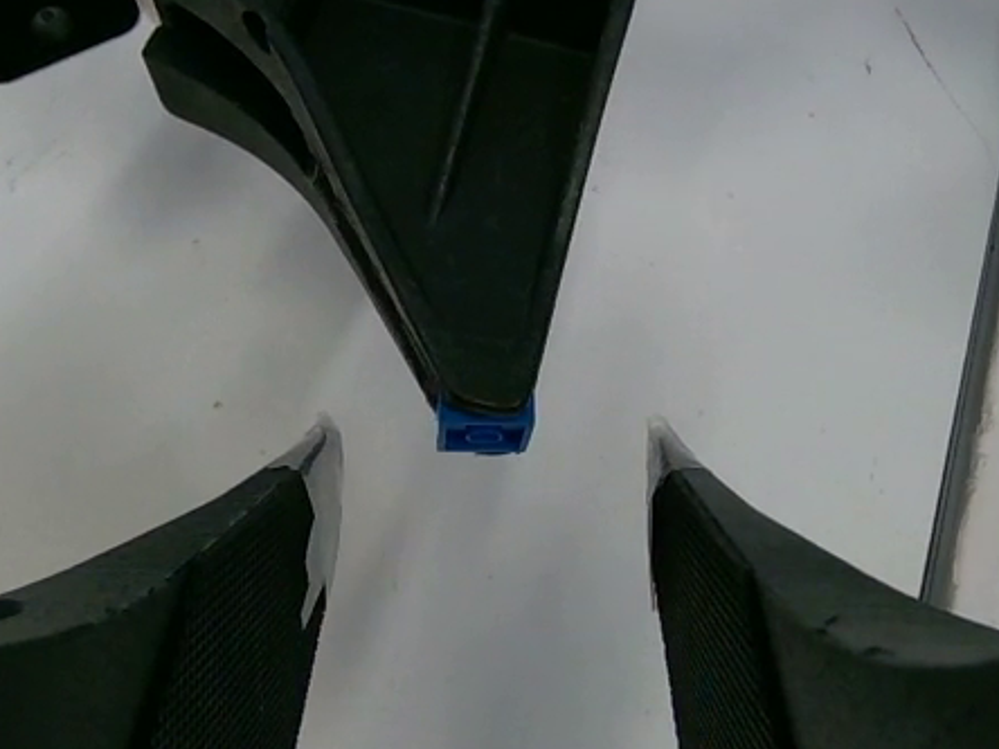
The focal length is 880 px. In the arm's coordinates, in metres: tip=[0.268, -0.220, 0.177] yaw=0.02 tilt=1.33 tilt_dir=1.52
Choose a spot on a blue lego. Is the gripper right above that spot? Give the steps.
Blue lego: at (487, 428)
Where the gripper would land: (490, 454)
Gap right in the image ≈ -0.002 m
Gap up in the image ≈ 0.003 m
Image right, in the arm's axes = (cos(yaw), sin(yaw)) = (cos(0.02), sin(0.02)) = (1.000, 0.020)
Image up, in the arm's axes = (-sin(yaw), cos(yaw)) = (-0.020, 1.000)
Move = gap right × image right + gap up × image up = -0.002 × (1.000, 0.020) + 0.003 × (-0.020, 1.000) = (-0.002, 0.003) m
Target = tip + move = (0.268, -0.220) + (-0.002, 0.003) = (0.266, -0.217) m
Distance to move = √((-0.002)² + 0.003²) = 0.004 m
Lined up (within 0.02 m)? 0.004 < 0.02, so yes
